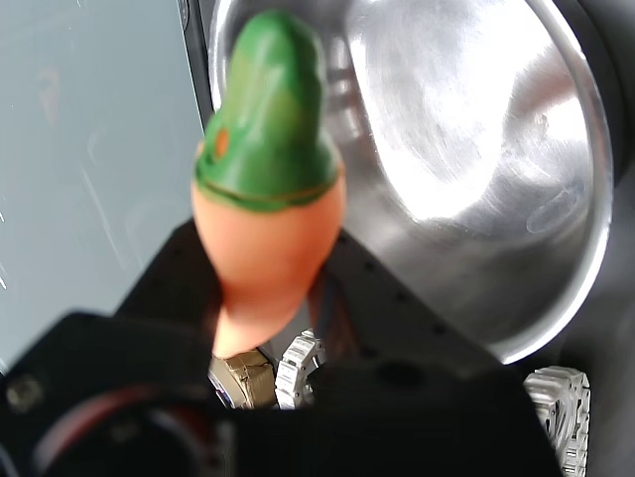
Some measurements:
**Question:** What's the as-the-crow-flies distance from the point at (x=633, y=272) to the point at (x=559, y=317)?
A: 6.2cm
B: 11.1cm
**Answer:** B

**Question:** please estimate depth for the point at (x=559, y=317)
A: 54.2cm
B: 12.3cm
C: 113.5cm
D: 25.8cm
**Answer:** B

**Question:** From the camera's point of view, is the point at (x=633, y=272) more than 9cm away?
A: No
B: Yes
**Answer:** B

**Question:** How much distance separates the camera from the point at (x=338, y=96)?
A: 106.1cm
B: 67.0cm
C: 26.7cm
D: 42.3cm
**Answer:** C

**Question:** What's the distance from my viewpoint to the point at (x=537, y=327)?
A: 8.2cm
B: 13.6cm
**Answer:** B

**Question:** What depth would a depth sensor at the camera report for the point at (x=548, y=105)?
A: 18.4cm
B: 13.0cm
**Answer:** A

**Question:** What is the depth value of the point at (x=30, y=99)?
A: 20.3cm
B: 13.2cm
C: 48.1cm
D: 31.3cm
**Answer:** D

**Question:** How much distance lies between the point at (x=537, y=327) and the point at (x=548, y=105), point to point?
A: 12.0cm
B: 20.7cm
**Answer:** A

